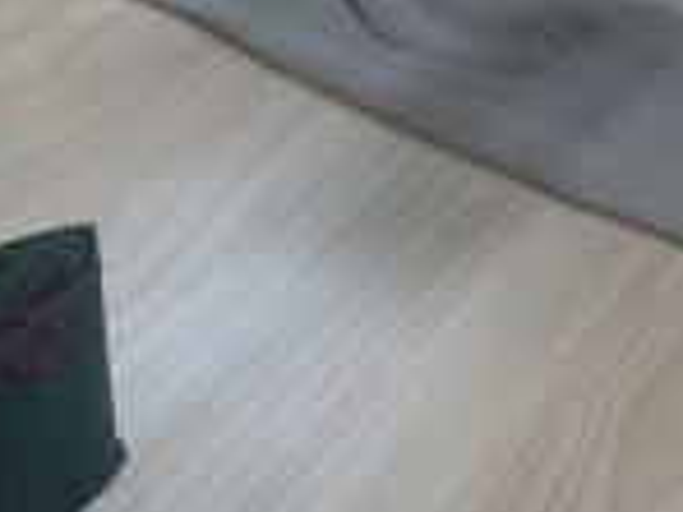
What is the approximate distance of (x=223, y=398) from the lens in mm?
209

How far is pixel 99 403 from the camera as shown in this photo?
9.6cm

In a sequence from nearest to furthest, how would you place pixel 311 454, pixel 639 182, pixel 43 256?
pixel 43 256 < pixel 311 454 < pixel 639 182

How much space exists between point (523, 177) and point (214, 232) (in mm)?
80

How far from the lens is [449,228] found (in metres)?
0.245

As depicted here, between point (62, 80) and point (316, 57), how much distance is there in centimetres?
6.6

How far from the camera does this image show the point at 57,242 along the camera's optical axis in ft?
0.310

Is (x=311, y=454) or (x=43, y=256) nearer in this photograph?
(x=43, y=256)

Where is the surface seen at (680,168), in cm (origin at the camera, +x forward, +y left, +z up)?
(25.2, -8.7, 2.3)

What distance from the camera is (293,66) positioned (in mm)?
273

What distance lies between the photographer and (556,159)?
9.99 inches

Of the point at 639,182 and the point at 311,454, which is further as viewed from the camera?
the point at 639,182

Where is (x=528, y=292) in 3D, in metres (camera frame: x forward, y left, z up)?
(0.234, -0.044, -0.009)

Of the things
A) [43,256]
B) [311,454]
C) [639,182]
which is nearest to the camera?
[43,256]

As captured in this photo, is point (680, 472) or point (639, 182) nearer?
point (680, 472)

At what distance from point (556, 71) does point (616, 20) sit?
0.104 feet

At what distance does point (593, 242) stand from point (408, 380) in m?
0.065

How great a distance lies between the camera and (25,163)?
0.805ft

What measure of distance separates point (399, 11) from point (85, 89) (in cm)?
8.6

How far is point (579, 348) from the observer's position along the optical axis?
22.5cm

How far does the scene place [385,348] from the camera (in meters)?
0.220

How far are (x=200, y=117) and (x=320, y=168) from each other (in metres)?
0.035

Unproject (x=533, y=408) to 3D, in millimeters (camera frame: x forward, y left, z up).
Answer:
(214, -42, -33)
